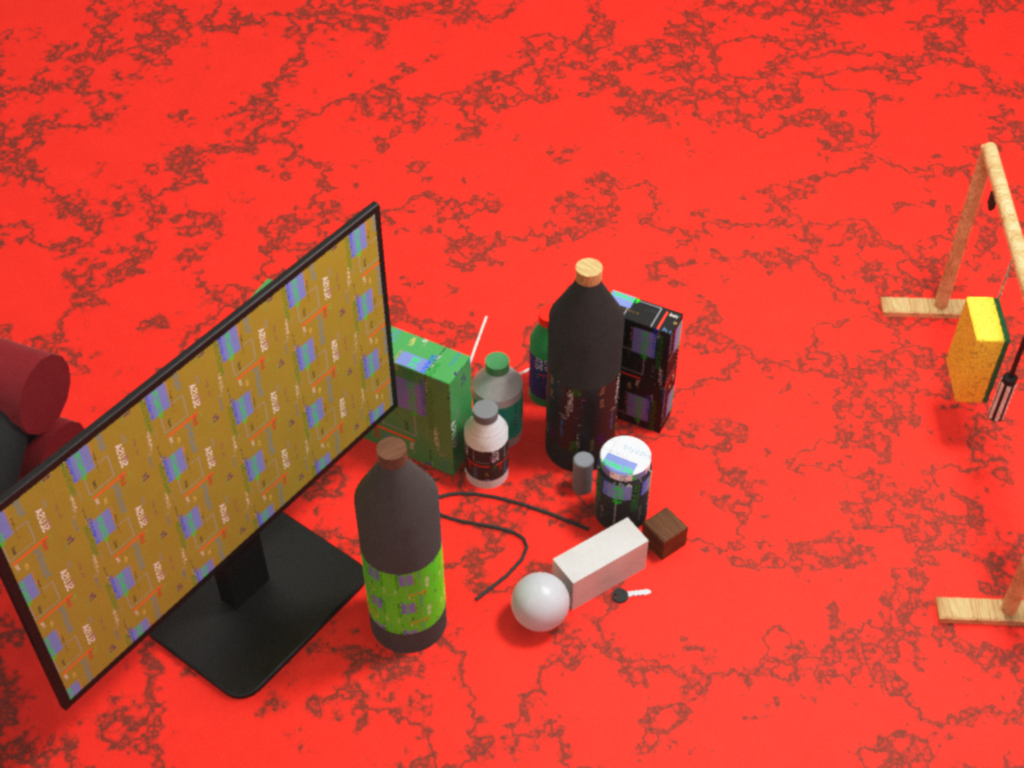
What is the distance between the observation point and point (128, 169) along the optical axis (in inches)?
86.53

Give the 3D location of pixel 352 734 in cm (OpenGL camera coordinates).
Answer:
(-17.3, -38.0, -155.4)

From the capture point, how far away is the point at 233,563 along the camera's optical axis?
1.595 m

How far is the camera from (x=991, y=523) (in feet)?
5.717

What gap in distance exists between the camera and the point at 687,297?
200.7 cm

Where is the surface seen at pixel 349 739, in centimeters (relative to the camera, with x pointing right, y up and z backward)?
(-17.6, -38.5, -155.0)

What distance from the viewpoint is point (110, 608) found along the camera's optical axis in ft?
4.672

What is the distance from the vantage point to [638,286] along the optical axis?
202.2cm

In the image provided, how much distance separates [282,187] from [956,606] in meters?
1.147

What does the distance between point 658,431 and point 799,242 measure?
431 mm

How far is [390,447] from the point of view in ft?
4.664

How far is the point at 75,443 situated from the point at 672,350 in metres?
0.756

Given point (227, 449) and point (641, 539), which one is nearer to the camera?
point (227, 449)

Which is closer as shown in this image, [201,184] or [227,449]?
[227,449]

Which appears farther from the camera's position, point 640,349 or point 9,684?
point 640,349

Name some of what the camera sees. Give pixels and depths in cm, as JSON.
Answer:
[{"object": "screwdriver", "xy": [1005, 389], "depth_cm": 166.2}]

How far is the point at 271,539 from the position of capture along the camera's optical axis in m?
1.716

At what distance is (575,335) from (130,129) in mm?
994
